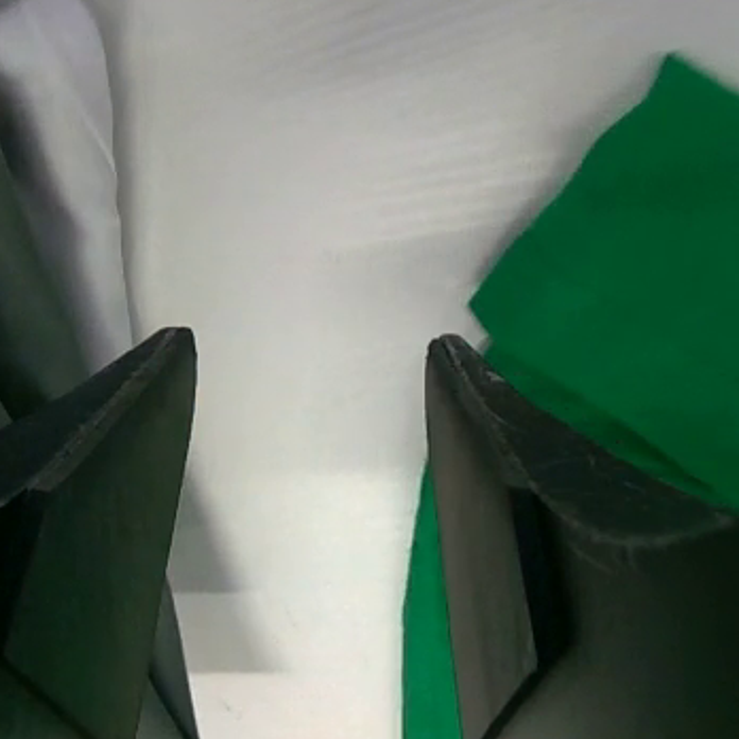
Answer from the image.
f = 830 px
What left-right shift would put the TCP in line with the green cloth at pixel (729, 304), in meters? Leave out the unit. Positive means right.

0.091

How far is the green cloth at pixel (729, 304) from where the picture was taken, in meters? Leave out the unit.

0.179

